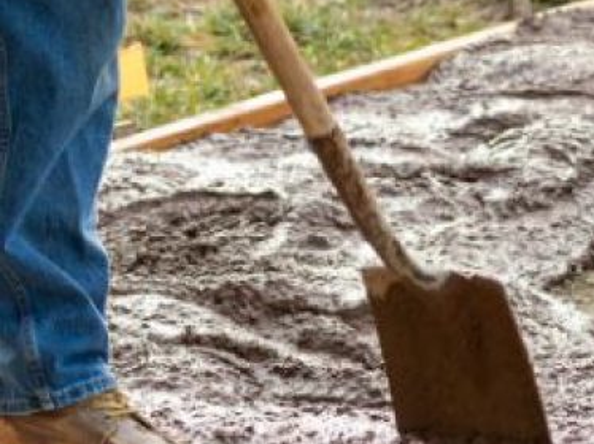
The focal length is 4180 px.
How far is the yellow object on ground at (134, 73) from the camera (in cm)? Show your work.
Edges: (133, 41), (134, 103)
Actual span ≈ 14.8 cm
Apparent span = √((134 − 133)² + (103 − 41)²) = 62 px
Depth = focal length × actual span ÷ apparent span = 4180 × 14.8 ÷ 62 = 997.8 cm
